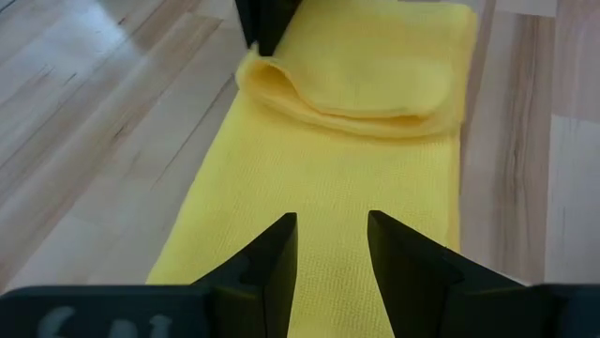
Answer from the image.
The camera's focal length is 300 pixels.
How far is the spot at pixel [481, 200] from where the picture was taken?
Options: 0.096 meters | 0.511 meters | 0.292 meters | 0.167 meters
0.167 meters
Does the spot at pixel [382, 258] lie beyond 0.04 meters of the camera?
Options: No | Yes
Yes
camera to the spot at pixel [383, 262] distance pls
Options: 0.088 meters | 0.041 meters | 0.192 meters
0.088 meters
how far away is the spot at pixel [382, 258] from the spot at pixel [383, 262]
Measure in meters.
0.001 meters
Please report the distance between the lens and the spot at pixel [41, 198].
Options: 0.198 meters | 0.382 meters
0.198 meters
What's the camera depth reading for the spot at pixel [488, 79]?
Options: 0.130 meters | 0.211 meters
0.211 meters
